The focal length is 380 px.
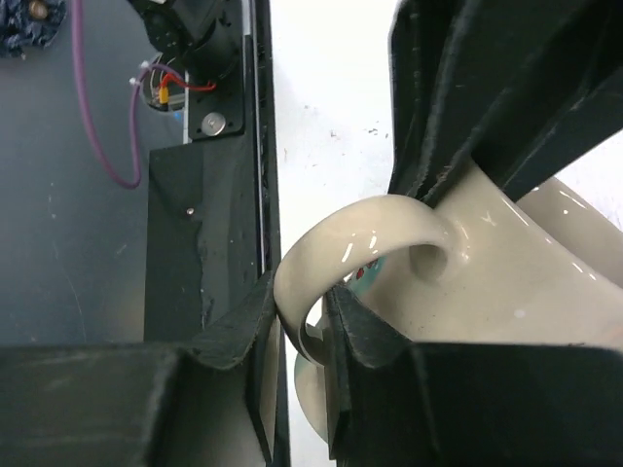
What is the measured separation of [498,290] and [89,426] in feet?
0.35

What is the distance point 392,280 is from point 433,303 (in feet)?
0.05

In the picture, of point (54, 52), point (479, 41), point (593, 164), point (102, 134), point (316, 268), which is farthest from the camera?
point (54, 52)

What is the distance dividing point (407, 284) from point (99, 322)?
41.6 cm

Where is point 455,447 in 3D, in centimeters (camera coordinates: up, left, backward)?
(-1.7, -1.1, -2.9)

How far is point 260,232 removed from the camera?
412 mm

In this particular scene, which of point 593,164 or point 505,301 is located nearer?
point 505,301

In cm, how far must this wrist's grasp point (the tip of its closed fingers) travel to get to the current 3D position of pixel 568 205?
10.9

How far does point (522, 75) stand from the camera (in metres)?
0.09

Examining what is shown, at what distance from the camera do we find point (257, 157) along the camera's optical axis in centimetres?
43.5

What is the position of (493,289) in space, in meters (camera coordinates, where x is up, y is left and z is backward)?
(-0.016, -0.052, -0.109)

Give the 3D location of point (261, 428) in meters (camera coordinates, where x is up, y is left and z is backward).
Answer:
(-0.032, 0.008, -0.062)

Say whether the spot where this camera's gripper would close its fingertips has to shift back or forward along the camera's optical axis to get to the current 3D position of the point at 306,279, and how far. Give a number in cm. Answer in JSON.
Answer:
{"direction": "back", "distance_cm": 4.2}

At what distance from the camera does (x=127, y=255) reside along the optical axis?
1.459ft

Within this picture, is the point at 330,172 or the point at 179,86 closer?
the point at 330,172

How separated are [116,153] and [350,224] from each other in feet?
1.54

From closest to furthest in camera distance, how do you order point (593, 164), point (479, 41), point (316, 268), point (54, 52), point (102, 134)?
point (479, 41), point (316, 268), point (593, 164), point (102, 134), point (54, 52)

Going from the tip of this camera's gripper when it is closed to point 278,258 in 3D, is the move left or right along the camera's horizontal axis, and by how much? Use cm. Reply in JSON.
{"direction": "left", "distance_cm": 2.9}

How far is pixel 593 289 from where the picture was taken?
9.7cm

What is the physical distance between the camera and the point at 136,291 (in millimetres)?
429

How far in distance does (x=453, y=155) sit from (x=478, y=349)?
80mm

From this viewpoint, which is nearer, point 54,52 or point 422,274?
point 422,274

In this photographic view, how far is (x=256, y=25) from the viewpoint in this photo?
47.9 centimetres

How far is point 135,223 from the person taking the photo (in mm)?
452

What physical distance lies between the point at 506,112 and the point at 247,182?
13.92 inches

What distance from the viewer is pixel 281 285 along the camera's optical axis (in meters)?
0.11

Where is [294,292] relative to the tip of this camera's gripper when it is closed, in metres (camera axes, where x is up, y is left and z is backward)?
(0.002, 0.001, 0.040)
